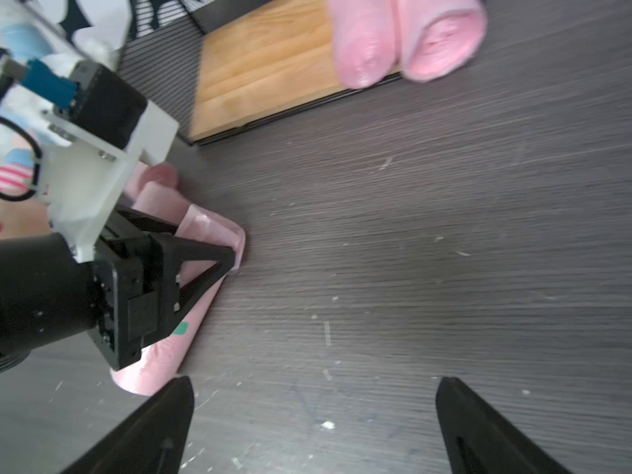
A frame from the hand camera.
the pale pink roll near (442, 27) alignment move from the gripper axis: right 8.0 cm, up 12.7 cm
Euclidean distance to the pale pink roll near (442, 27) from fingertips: 21.6 cm
